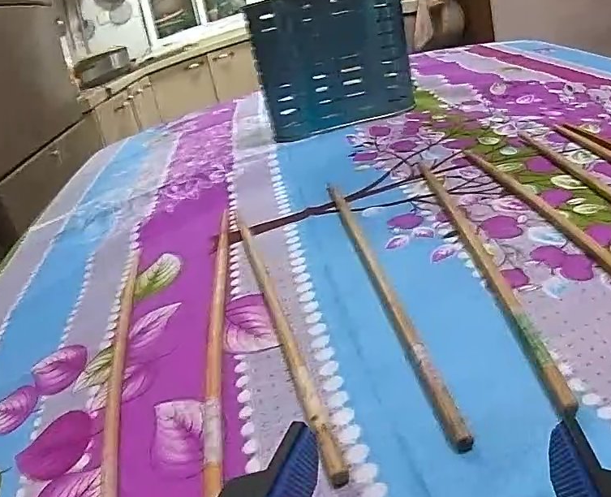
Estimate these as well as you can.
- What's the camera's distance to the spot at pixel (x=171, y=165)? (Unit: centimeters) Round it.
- About 55 cm.
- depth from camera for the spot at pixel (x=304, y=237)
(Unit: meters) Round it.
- About 0.30 m.
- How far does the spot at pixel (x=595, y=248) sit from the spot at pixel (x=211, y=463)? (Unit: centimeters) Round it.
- About 19 cm.
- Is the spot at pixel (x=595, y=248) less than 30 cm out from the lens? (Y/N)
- Y.
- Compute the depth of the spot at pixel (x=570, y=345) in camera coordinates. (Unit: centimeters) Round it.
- About 17 cm.
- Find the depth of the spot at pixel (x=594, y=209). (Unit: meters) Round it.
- About 0.25 m.
